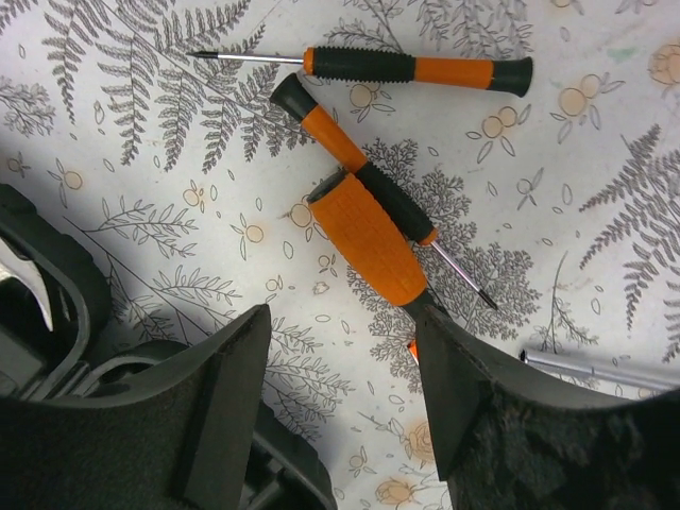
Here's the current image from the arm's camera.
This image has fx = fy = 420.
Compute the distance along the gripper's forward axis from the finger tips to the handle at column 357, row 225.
40 mm
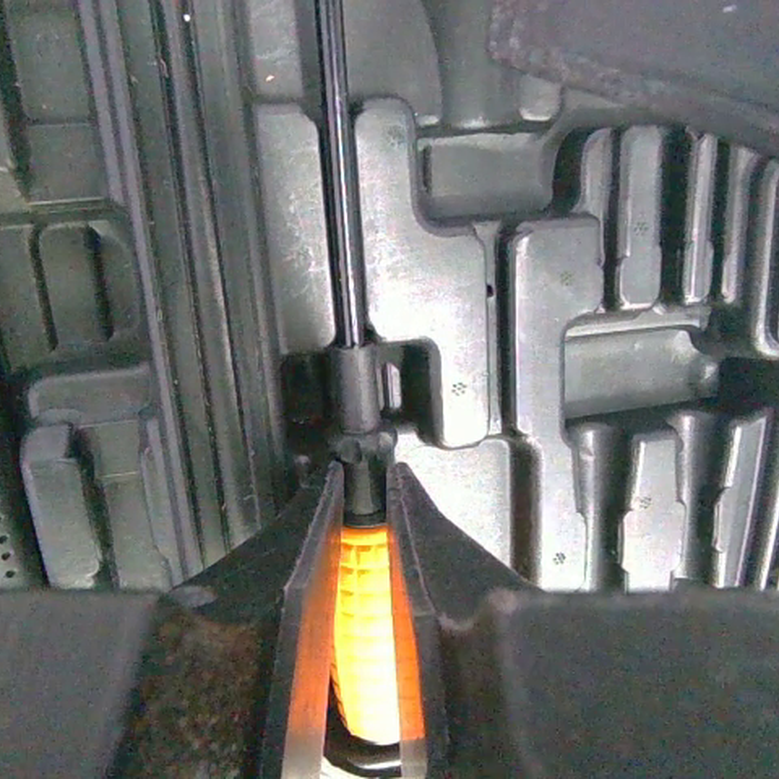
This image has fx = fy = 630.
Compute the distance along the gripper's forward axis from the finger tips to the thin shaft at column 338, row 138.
43 mm
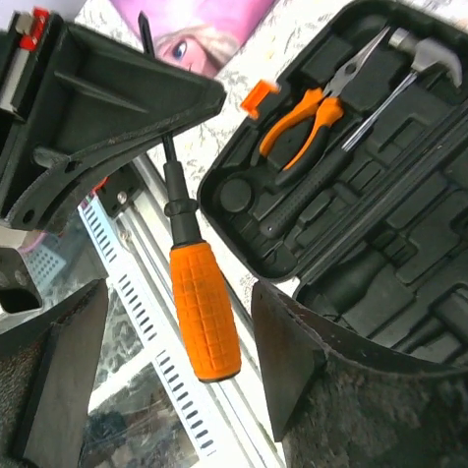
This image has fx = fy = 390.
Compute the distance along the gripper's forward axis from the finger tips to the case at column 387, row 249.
117 mm
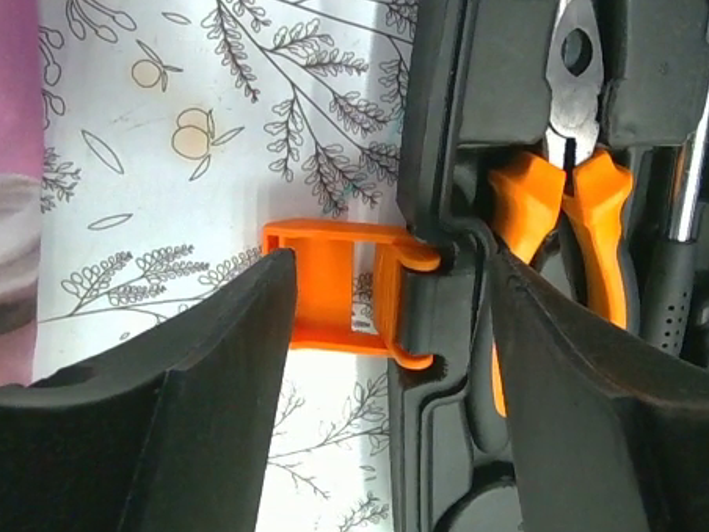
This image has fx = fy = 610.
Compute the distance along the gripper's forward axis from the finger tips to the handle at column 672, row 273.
21 mm
